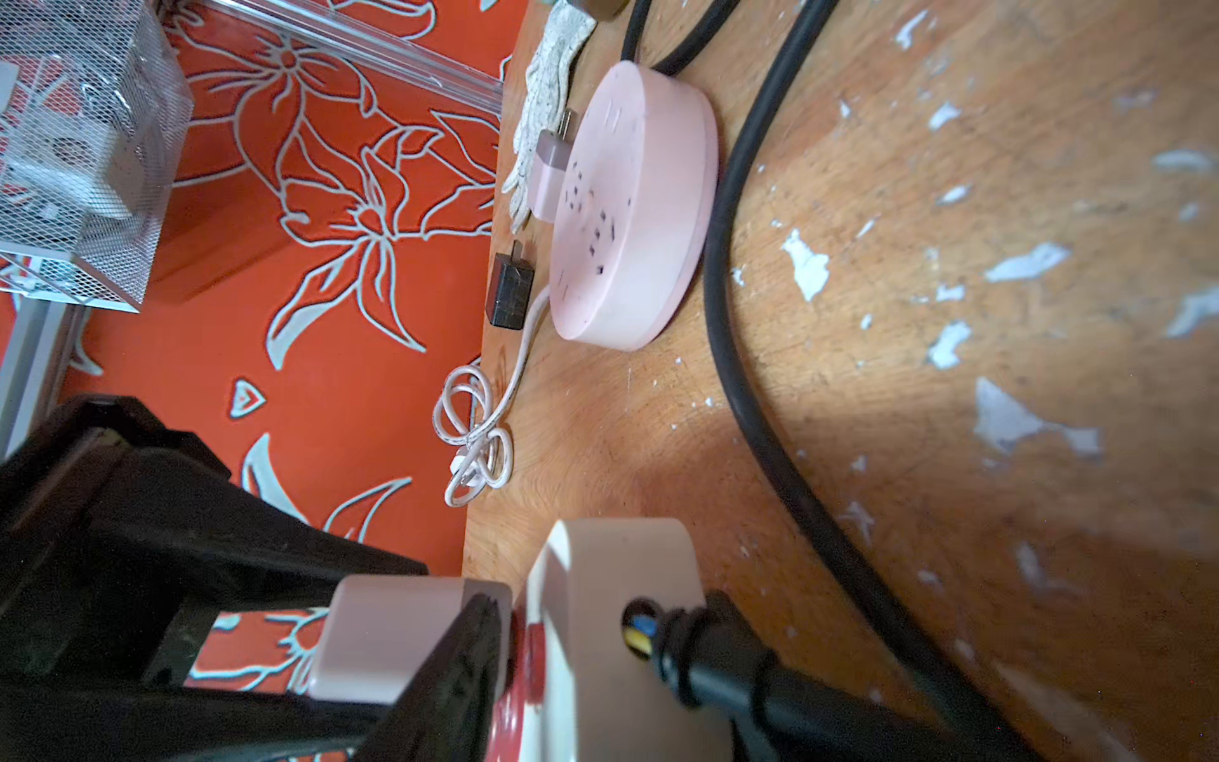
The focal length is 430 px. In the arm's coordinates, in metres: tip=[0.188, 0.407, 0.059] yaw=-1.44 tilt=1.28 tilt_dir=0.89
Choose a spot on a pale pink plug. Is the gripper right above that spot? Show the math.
Pale pink plug: pixel (390, 634)
Going straight down, the gripper lands at: (599, 615)
Offset right in the picture ~ -0.025 m
Offset up in the picture ~ -0.005 m
Picture right, in the arm's axes = (cos(yaw), sin(yaw)) = (cos(-1.44), sin(-1.44)) = (0.130, -0.991)
Picture up, in the arm's axes = (-sin(yaw), cos(yaw)) = (0.991, 0.130)
Move = offset right * picture right + offset up * picture up = -0.025 * (0.130, -0.991) + (-0.005) * (0.991, 0.130) = (-0.008, 0.024) m
Goal = tip + move = (0.188, 0.407) + (-0.008, 0.024) = (0.180, 0.431) m
Length of the move = sqrt((-0.008)**2 + 0.024**2) = 0.025 m
Lined up (within 0.02 m)? 0.025 >= 0.02, so no
